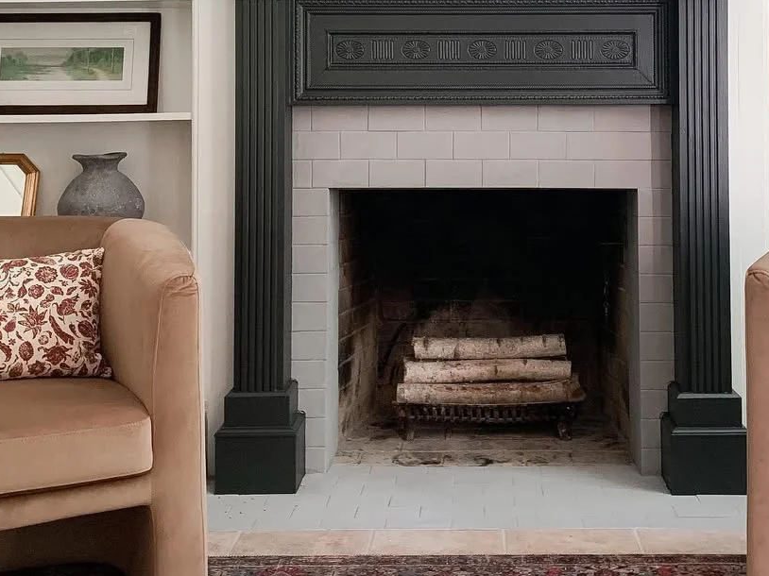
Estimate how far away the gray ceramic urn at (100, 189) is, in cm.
298.0
